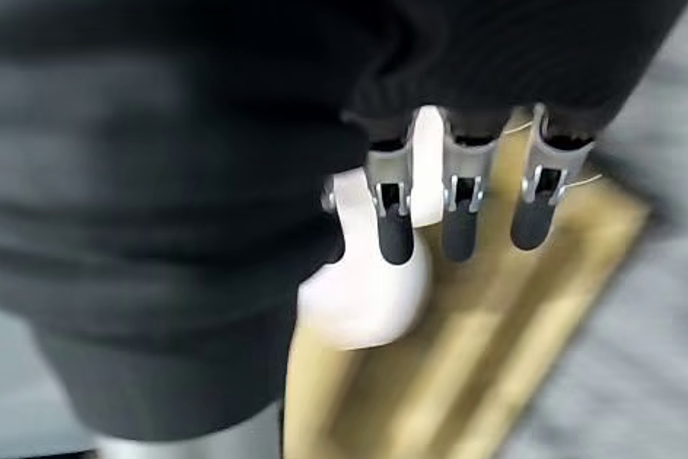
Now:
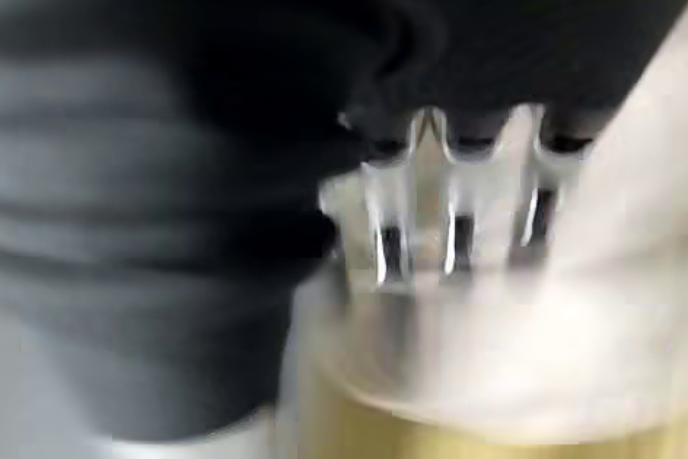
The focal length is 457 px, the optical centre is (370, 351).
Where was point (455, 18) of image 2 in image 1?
on the gripper
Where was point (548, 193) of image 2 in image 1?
on the gripper
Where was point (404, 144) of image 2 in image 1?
on the gripper
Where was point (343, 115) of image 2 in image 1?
on the gripper
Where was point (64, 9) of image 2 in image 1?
on the gripper
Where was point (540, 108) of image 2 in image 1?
on the gripper
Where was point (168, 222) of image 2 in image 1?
on the gripper
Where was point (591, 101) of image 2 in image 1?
on the gripper
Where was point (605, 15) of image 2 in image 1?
on the gripper
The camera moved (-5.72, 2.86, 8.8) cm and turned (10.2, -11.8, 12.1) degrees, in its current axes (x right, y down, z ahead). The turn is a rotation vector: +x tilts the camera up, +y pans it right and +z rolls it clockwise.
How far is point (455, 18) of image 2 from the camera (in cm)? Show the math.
Match in image 1: it moves with the camera, so can't triangulate
Depth by eye ≈ 5.5 cm
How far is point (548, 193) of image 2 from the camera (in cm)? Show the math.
Match in image 1: it moves with the camera, so can't triangulate
Depth by eye ≈ 14.1 cm
